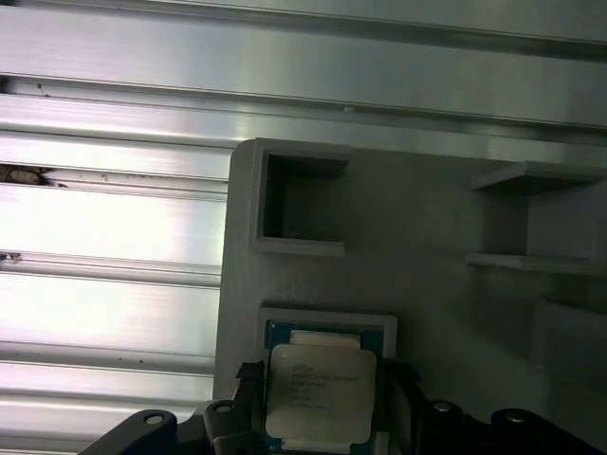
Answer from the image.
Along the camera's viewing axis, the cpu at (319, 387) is 14.7 cm out.
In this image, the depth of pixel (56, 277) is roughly 16.8 cm.
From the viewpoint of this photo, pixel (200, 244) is 16.9 cm away.
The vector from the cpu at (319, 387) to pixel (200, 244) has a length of 8.0 cm.
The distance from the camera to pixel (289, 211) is 16.4 cm.
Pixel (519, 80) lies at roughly 17.3 cm from the camera.
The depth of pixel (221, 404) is 10.3 cm.
